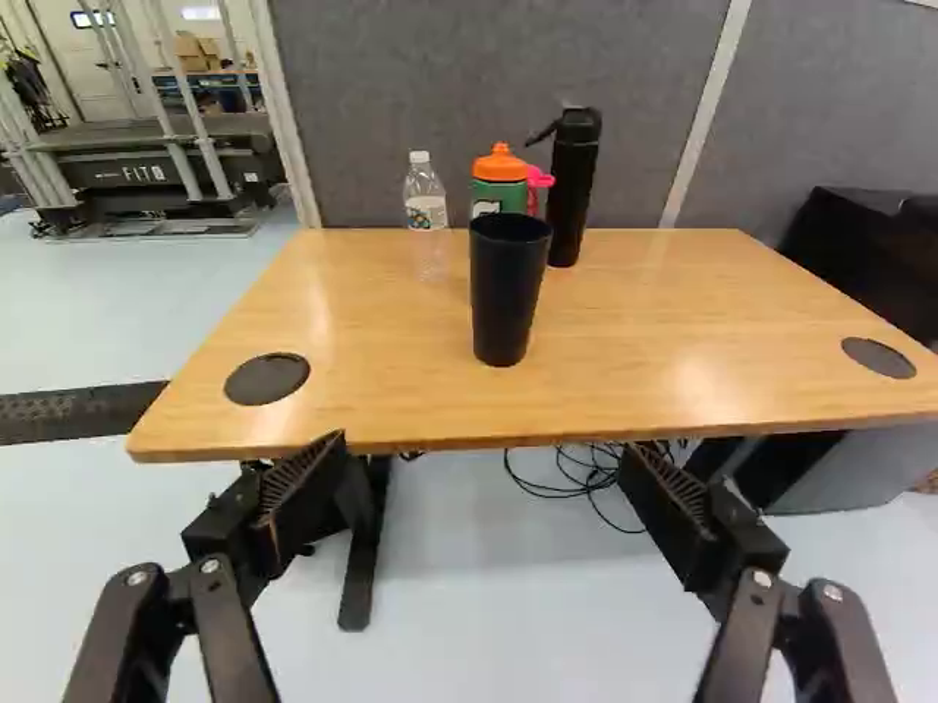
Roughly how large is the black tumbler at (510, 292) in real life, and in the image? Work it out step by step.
Real size ~ 18.1 cm
Edge pixels: (510, 213), (510, 365)
Size in the image = 365 - 213 = 152 px
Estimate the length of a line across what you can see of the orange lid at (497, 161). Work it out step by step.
Real size ~ 6.2 cm
Edge pixels: (474, 161), (523, 161)
Size in the image = 523 - 474 = 49 px
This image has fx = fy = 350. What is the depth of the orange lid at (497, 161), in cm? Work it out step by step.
Depth = focal length * real size / size in the image = 350 * 6.2 / 49 = 44.3 cm
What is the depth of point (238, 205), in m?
2.54
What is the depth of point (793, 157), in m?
0.80
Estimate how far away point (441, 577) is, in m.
0.91
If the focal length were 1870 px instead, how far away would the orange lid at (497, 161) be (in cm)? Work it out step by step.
Depth = focal length * real size / size in the image = 1870 * 6.2 / 49 = 236.6 cm
